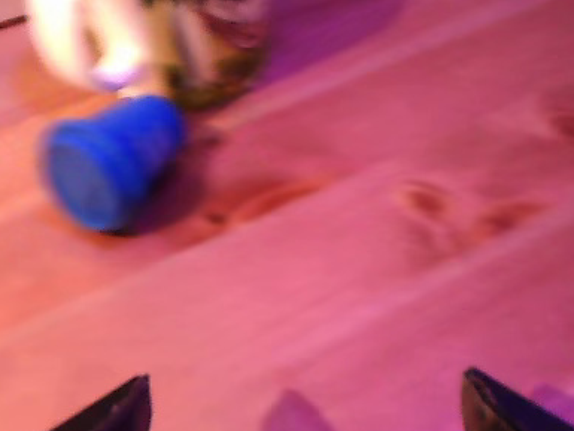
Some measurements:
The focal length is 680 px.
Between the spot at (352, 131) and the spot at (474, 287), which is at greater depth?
My answer is the spot at (352, 131).
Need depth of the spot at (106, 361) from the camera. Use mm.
It's about 183 mm away.
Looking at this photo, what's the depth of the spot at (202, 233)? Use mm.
It's roughly 215 mm from the lens.
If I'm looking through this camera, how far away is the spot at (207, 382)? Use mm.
The spot at (207, 382) sits about 178 mm away.
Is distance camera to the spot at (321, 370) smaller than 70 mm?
No
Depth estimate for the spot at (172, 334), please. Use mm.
Depth: 189 mm.
